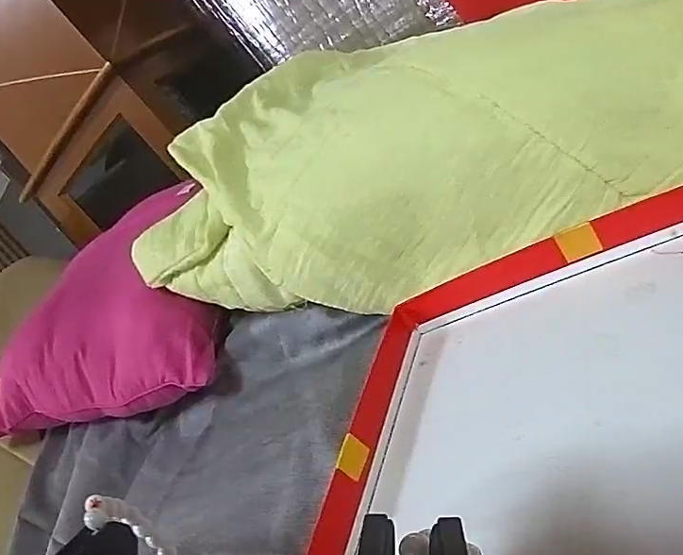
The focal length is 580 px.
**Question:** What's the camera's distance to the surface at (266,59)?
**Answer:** 105.0 centimeters

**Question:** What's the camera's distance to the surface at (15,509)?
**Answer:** 66.8 centimeters

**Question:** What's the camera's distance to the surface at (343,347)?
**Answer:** 51.2 centimeters

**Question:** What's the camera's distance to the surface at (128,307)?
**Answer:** 63.2 centimeters

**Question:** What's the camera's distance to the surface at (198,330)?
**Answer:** 61.0 centimeters

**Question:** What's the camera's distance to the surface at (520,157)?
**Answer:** 36.2 centimeters

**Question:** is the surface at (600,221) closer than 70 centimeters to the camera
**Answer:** Yes

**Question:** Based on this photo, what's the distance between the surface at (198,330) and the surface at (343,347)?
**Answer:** 18.5 centimeters

